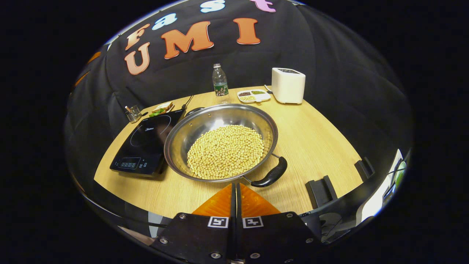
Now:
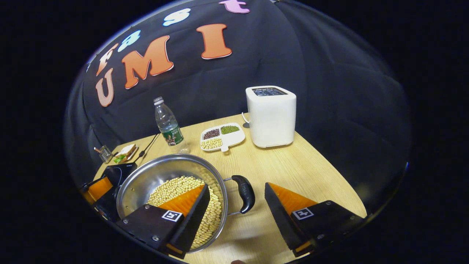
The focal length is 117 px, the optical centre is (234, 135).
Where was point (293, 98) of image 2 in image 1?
[303, 76]
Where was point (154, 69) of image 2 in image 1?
[196, 45]
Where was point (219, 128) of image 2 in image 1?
[249, 91]
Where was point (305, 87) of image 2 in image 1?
[314, 74]
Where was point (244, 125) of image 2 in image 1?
[267, 91]
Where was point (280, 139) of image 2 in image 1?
[294, 99]
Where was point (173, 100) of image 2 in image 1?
[208, 71]
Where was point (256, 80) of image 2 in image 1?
[277, 63]
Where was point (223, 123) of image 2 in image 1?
[251, 89]
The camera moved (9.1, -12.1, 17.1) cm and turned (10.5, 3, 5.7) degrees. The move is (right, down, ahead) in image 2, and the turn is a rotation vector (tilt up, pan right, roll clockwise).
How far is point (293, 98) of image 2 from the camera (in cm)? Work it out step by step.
Match in image 1: (303, 76)
Lens distortion: too large to triangulate
Depth ≈ 23.5 cm
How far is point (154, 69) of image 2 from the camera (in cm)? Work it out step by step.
Match in image 1: (196, 45)
Lens distortion: too large to triangulate
Depth ≈ 41.9 cm
